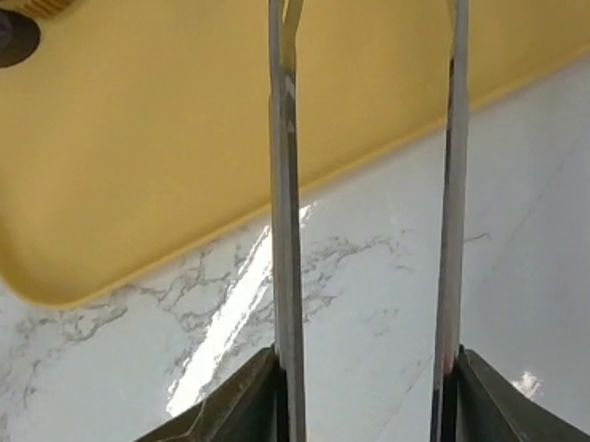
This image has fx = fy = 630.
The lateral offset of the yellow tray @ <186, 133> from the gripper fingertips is 3.0 in to the left.
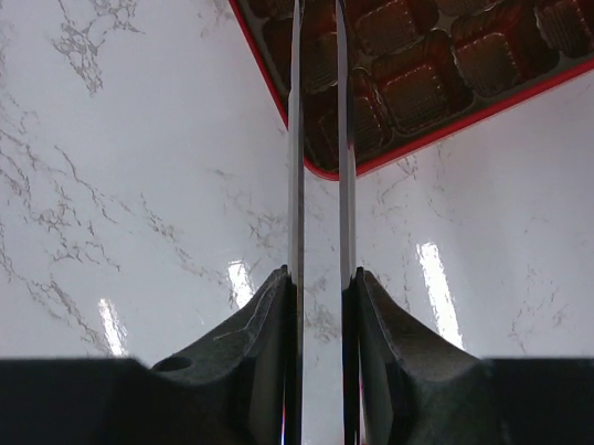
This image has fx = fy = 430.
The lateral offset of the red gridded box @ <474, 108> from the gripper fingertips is 2.9 in to the right.
